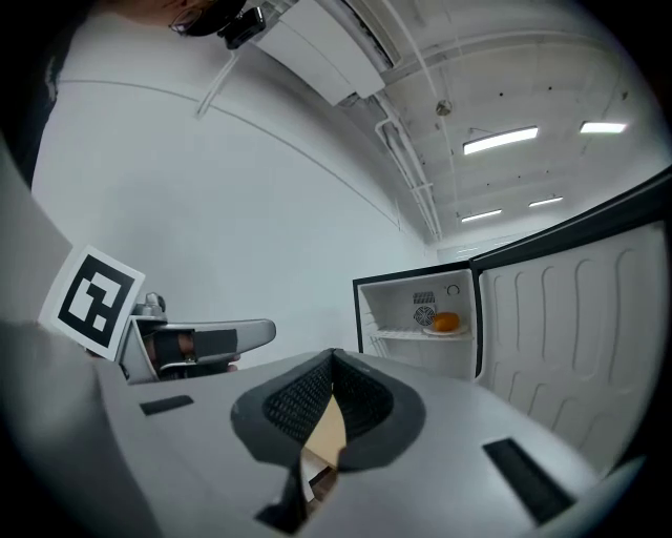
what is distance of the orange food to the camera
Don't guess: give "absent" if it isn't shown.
0.45 m.
